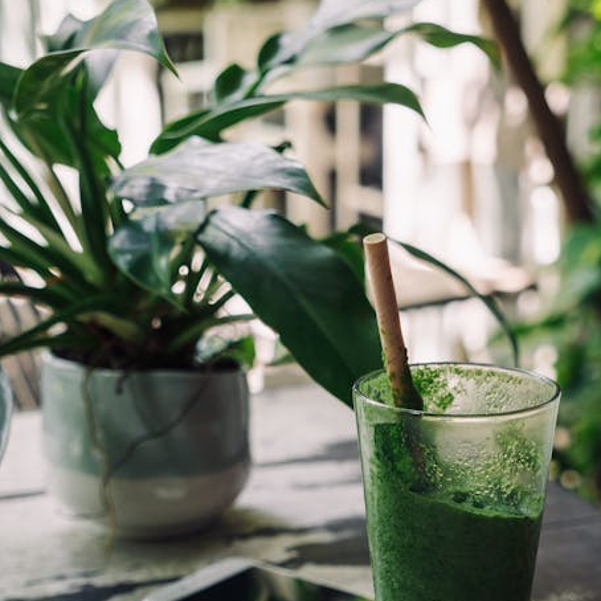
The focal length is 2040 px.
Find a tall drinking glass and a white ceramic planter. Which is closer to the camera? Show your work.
Tall drinking glass: pixel (452, 567), depth ≈ 78.6 cm
White ceramic planter: pixel (146, 445), depth ≈ 105.6 cm
Depths: 78.6 < 105.6
Answer: tall drinking glass
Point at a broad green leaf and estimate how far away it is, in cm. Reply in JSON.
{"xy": [266, 103], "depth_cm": 95.8}
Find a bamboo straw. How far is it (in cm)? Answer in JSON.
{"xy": [389, 322], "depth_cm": 78.8}
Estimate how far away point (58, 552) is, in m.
1.078
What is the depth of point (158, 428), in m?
1.051
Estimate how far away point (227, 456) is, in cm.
108.0
